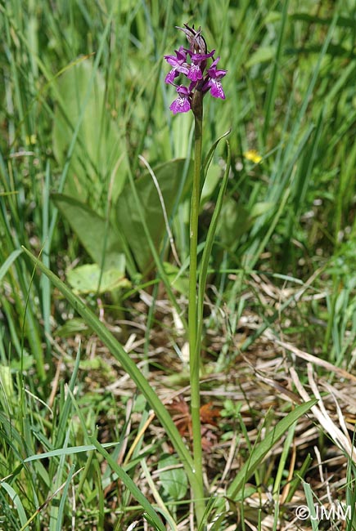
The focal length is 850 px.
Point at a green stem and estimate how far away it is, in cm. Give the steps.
Location: (191, 310)
Endpoints: (198, 91), (198, 526)
Span in the image = 526 - 91 = 435 px
Real span ≈ 23.6 cm
Distance from the camera = focal length · real span / span in the image = 850 · 23.6 / 435 = 46.1 cm
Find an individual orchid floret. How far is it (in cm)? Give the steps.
Location: (215, 81)
Endpoints: (215, 59), (216, 97)
Span in the image = √((216 - 215)² + (97 - 59)²) = 38 px
Real span ≈ 1.8 cm
Distance from the camera = focal length · real span / span in the image = 850 · 1.8 / 38 = 40.3 cm
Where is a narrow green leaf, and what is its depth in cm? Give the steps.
Location: (124, 363)
Endpoints: (24, 247), (195, 481)
Span in the image = √((195 - 24)² + (481 - 247)²) = 290 px
Real span ≈ 15.4 cm
Distance from the camera = focal length · real span / span in the image = 850 · 15.4 / 290 = 45.1 cm
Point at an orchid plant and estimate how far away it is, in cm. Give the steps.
Location: (193, 101)
Endpoints: (193, 28), (197, 522)
Span in the image = √((197 - 193)² + (522 - 28)²) = 494 px
Real span ≈ 23.9 cm
Distance from the camera = focal length · real span / span in the image = 850 · 23.9 / 494 = 41.1 cm
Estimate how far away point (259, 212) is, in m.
0.657
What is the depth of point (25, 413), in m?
0.485
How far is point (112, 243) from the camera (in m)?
0.666
